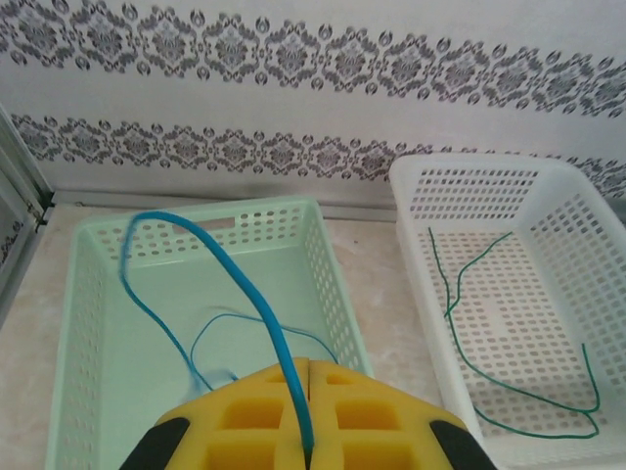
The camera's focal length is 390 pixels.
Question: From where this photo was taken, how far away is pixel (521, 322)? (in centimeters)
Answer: 46.4 centimeters

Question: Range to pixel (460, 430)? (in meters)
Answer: 0.062 meters

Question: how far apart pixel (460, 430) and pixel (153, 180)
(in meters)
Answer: 0.524 meters

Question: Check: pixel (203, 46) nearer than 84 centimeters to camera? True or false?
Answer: True

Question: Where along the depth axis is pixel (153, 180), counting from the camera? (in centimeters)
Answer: 51.9 centimeters

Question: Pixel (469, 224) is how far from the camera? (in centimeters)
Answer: 54.0 centimeters

